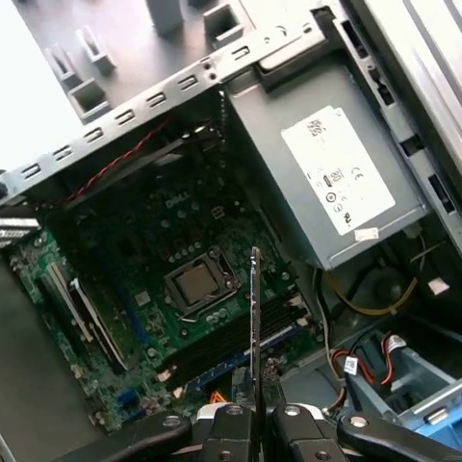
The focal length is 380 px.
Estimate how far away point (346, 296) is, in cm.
40.0
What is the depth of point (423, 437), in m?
0.101
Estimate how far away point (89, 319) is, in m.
0.320
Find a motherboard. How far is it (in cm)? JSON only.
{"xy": [135, 274], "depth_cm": 38.8}
